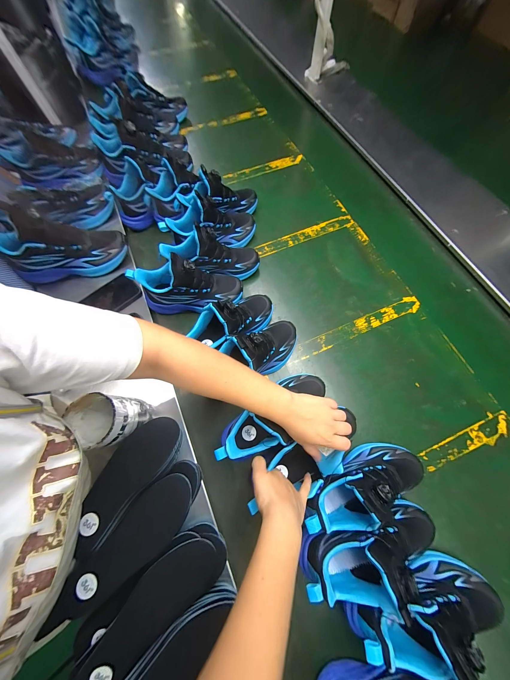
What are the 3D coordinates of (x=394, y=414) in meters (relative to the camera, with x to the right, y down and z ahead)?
(0.290, 0.156, 0.469)

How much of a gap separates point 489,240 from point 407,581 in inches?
33.73

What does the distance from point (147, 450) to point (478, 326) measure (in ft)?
2.57

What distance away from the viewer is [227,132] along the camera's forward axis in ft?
2.72

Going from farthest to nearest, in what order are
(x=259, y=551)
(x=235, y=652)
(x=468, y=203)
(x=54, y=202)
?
(x=468, y=203), (x=54, y=202), (x=259, y=551), (x=235, y=652)

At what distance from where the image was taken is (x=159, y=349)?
0.809 feet

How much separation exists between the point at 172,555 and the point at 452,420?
583 millimetres

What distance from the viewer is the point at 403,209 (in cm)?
66.3

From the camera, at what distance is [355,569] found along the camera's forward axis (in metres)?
0.37

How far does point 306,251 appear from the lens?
0.61 metres

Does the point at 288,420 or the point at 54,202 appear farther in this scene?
the point at 54,202

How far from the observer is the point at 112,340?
22.4 centimetres

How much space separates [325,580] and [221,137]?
1.22m

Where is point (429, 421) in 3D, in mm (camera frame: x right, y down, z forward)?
(358, 168, 462)

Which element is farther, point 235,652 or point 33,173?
point 33,173

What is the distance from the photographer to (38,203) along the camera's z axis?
1.685 feet

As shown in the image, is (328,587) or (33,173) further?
(33,173)

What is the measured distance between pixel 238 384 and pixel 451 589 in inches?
17.54

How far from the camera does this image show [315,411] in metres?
0.33

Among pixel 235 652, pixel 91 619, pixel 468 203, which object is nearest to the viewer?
pixel 235 652

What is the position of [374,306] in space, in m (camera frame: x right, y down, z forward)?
(0.293, -0.083, 0.553)

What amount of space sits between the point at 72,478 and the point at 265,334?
13.51 inches

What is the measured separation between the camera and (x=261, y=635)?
185 mm
